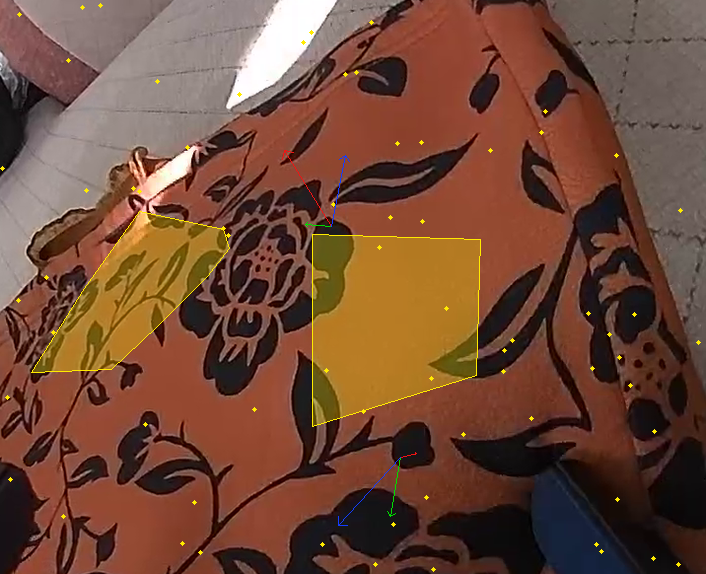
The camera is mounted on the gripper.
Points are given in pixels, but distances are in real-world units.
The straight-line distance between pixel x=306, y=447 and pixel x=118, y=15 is 0.63 metres.
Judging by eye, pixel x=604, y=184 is 0.12 metres from the camera.
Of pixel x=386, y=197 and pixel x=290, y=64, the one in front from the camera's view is pixel x=386, y=197.
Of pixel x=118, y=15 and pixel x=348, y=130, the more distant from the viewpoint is pixel x=118, y=15.
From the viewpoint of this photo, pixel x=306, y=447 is 0.15 metres away.
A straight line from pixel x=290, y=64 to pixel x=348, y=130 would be 0.14 metres long.
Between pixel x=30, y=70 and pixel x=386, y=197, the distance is 0.70 metres.
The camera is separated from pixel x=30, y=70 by 0.67 metres.
